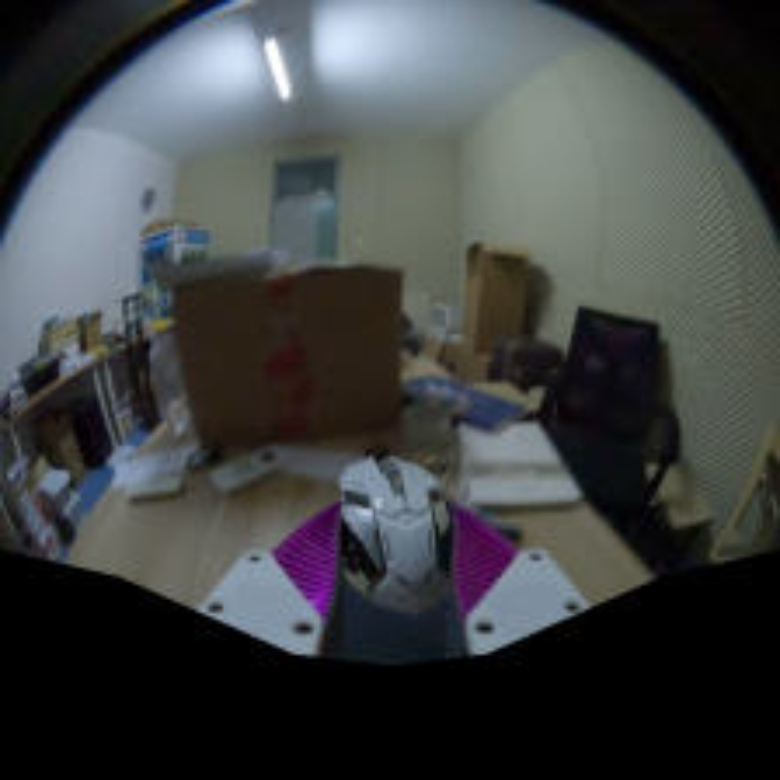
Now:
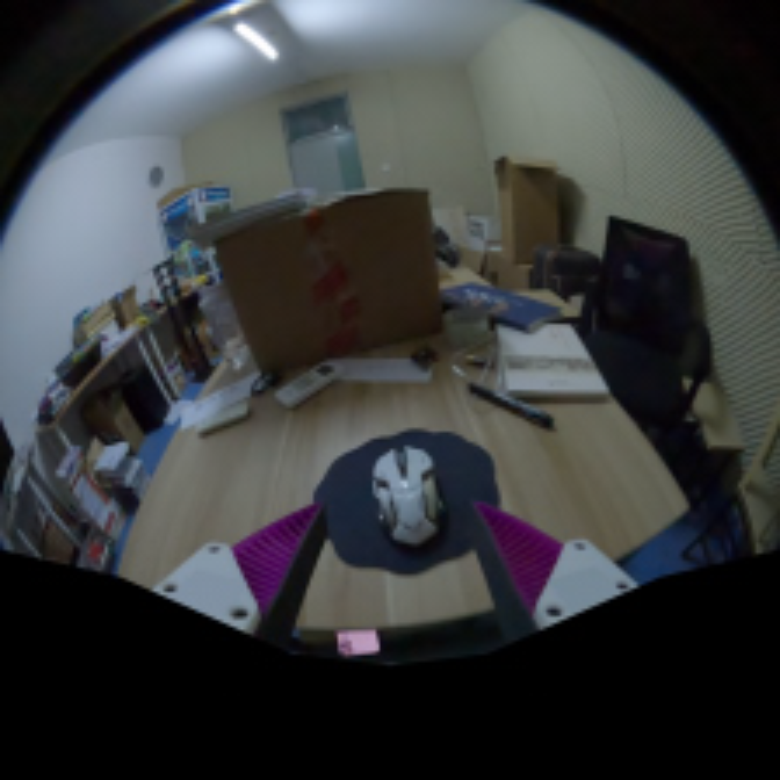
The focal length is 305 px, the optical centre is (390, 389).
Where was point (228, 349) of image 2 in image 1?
[170, 410]
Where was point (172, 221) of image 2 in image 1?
[150, 254]
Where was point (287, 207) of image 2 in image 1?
[254, 266]
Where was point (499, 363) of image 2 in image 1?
[462, 469]
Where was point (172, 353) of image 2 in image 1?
[124, 394]
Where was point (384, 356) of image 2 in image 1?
[334, 449]
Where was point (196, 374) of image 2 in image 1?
[144, 422]
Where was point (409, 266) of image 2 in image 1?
[372, 352]
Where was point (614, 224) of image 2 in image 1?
[583, 315]
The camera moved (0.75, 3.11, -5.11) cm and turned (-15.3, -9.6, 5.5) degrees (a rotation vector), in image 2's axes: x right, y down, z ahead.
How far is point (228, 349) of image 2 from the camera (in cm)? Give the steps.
Match in image 1: (170, 410)
Lens distortion: too large to triangulate
Depth by eye ≈ 67.0 cm
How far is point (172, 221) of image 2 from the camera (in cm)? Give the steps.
Match in image 1: (150, 254)
Lens distortion: too large to triangulate
Depth by eye ≈ 239.2 cm
